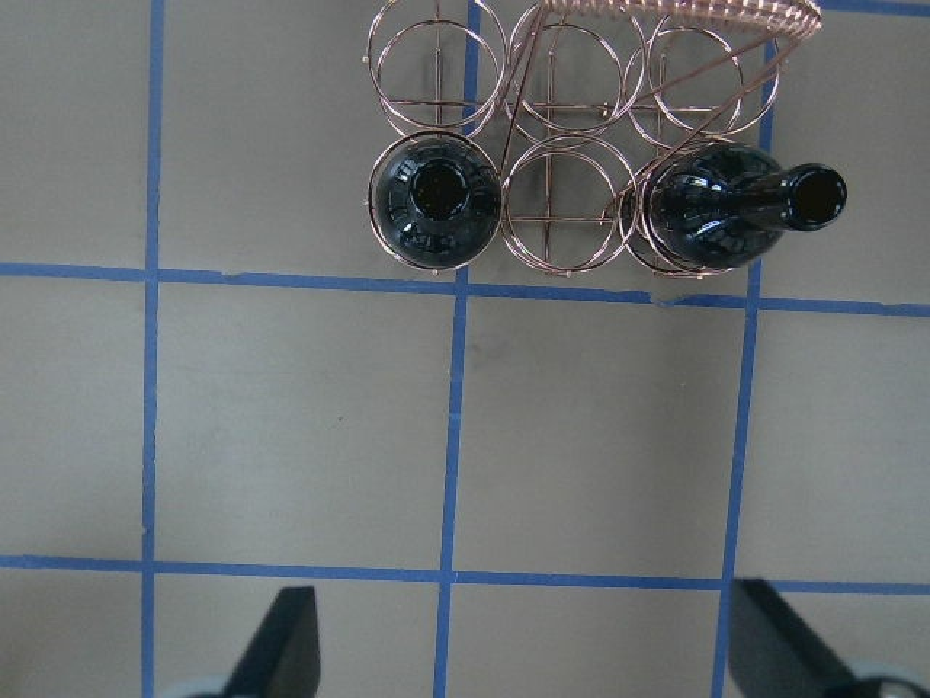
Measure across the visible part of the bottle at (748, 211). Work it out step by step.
True span ≈ 6.7 cm
Endpoints: (716, 142), (767, 249)
Span in pixels = √((767 − 716)² + (249 − 142)²) = 119 px
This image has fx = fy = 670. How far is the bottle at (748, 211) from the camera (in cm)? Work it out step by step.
Depth = focal length × true span ÷ span in pixels = 670 × 6.7 ÷ 119 = 37.7 cm
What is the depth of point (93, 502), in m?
0.544
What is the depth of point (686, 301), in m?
0.544
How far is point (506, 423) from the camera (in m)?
0.548
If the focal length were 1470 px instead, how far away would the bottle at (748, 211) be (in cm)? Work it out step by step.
Depth = focal length × true span ÷ span in pixels = 1470 × 6.7 ÷ 119 = 82.8 cm
